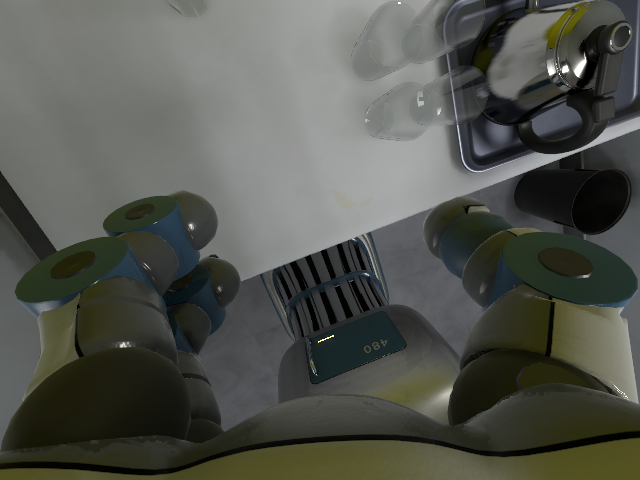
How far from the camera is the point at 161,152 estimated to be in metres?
0.40

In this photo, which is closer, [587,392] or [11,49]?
[587,392]

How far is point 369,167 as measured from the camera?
451 millimetres

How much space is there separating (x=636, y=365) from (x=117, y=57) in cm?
213.7

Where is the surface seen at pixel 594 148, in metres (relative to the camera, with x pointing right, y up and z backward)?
(1.105, 0.368, -1.179)

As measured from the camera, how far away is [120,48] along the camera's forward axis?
36.2cm

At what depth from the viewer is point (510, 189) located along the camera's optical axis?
1344 millimetres

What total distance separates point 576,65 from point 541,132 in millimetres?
159

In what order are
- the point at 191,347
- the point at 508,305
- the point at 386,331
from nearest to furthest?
the point at 508,305, the point at 191,347, the point at 386,331

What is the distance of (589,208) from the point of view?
1.22 metres

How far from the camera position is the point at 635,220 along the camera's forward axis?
1132 millimetres

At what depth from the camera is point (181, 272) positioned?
9.5 centimetres

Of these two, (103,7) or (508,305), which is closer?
(508,305)

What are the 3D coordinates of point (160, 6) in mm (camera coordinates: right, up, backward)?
(-194, 283, -355)

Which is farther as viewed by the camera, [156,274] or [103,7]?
[103,7]

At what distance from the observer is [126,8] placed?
351 mm

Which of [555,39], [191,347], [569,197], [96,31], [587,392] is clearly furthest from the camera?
[569,197]

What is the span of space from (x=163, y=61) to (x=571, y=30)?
1.569ft

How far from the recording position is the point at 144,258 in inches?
3.05

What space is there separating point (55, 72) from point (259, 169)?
266 mm

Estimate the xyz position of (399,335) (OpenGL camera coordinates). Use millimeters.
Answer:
(148, -178, -545)

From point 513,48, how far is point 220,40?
0.37m

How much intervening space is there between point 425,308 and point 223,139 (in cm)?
134.2
